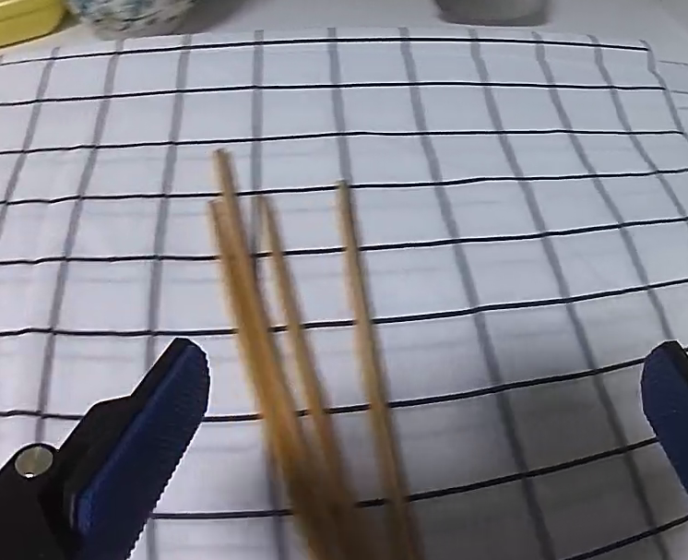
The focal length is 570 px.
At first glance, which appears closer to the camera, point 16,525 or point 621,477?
point 16,525

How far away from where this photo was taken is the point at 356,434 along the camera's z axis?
0.703 ft

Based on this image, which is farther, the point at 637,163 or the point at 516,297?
the point at 637,163

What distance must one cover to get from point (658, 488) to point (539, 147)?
8.05 inches

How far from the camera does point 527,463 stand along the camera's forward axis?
0.21 meters

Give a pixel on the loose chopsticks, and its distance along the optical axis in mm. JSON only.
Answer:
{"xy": [302, 360], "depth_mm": 230}

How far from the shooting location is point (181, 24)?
1.198ft

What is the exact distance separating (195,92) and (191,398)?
0.25 meters

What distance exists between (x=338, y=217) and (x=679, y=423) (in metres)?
0.20

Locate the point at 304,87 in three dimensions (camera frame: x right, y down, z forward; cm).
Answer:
(-2.5, -11.4, 32.4)

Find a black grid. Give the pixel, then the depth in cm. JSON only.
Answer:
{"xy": [473, 145], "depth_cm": 31.1}

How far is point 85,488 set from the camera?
2.88 inches

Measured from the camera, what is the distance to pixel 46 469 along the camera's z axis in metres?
0.07

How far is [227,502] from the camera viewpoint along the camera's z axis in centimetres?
19.7

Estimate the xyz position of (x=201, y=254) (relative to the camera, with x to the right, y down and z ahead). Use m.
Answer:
(-0.067, -0.011, 0.259)

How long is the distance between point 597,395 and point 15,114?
0.36m

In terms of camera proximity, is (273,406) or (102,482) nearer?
(102,482)

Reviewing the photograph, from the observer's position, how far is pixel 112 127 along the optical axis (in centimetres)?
30.2

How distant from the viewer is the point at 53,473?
0.243ft
